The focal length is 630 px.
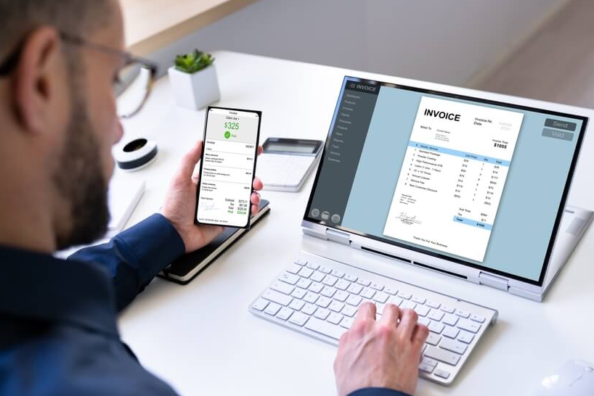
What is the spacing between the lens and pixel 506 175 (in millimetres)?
912

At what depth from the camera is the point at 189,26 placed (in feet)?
5.71

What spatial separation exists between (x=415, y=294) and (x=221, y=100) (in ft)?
2.79

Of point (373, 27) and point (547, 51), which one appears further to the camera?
point (547, 51)

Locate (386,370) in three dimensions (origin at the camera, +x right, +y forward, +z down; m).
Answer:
(0.11, 0.76, 0.21)

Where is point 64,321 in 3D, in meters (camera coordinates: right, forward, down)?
(-0.20, 0.55, 0.11)

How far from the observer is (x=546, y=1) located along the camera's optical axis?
11.1 feet

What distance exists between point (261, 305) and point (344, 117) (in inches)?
13.3

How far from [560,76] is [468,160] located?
2236mm

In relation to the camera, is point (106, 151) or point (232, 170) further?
point (232, 170)

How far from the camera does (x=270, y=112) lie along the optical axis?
1.48m

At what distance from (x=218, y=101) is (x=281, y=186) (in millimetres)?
454

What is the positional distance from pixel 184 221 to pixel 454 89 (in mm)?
605

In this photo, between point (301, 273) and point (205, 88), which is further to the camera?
point (205, 88)

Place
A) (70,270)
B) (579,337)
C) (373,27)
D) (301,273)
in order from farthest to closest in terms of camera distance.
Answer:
(373,27) > (301,273) > (579,337) > (70,270)

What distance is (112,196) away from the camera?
123 cm

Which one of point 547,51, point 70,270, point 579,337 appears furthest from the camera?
point 547,51

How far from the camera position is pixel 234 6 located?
1.85m

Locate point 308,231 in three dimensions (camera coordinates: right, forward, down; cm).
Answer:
(2, 107, 6)

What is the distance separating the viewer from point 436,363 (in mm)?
796

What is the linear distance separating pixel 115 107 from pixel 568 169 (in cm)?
61

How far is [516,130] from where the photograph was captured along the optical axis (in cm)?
92

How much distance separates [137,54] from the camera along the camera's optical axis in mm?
1593
